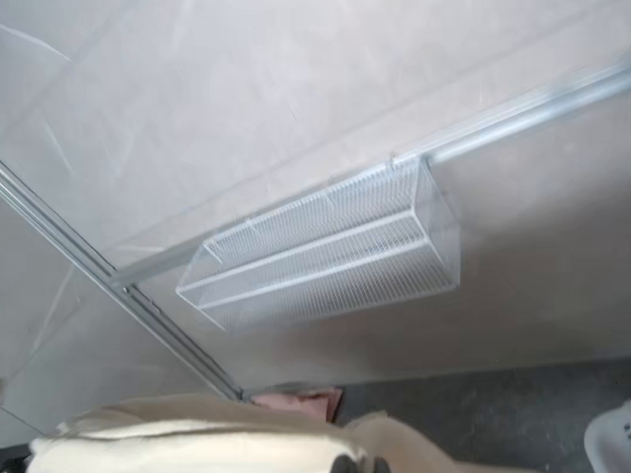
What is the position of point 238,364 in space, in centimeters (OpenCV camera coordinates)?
(-18.2, 29.9, 101.6)

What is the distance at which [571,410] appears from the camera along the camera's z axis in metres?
0.539

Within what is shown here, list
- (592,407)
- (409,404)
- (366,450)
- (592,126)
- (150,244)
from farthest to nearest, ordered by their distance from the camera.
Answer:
(150,244) → (409,404) → (592,407) → (592,126) → (366,450)

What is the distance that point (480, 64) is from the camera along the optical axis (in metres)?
0.386

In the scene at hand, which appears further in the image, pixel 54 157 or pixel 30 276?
pixel 30 276

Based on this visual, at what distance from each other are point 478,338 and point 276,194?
16.17 inches

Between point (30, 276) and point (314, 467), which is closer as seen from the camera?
point (314, 467)

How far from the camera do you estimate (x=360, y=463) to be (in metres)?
0.087

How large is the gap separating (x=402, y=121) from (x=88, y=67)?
434 mm

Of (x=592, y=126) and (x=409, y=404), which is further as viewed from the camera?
(x=409, y=404)

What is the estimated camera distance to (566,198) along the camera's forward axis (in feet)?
1.477

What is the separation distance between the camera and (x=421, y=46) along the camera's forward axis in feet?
1.302

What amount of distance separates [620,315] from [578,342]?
0.079 m

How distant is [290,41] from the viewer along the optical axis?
1.463 feet

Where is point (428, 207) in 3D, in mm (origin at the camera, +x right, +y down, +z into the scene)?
(134, -32, 455)

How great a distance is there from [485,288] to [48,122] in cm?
72.7

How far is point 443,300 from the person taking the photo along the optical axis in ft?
2.061

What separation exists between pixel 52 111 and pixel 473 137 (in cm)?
62.8

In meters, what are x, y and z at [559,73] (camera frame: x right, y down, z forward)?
(0.239, -0.149, 0.362)

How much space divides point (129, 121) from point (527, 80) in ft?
1.758

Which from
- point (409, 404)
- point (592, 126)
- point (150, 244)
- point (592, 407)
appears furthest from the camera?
point (150, 244)

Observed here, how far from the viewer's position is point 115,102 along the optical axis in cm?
61.1

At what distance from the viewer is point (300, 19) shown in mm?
427
